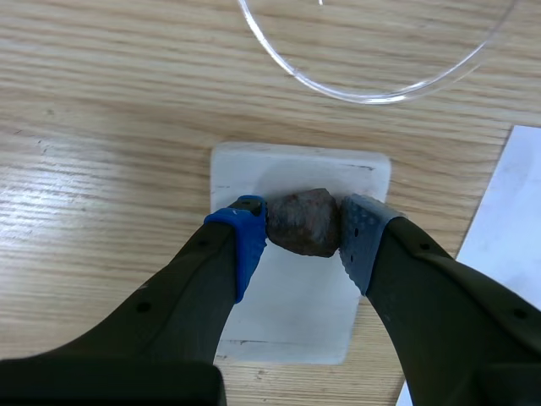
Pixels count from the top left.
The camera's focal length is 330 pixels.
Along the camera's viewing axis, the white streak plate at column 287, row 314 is 14 cm out.
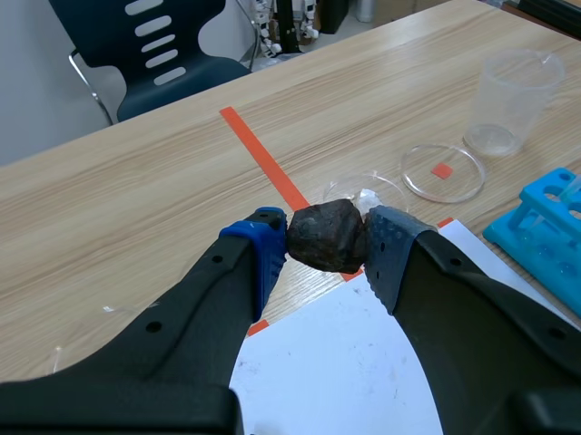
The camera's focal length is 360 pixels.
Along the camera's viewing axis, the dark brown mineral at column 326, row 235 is 12 cm out.
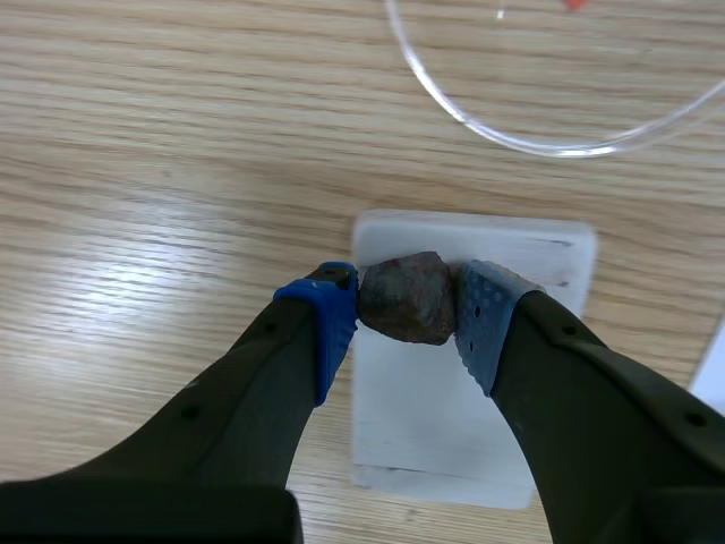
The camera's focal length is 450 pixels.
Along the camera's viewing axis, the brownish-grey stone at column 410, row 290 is 12 cm out.
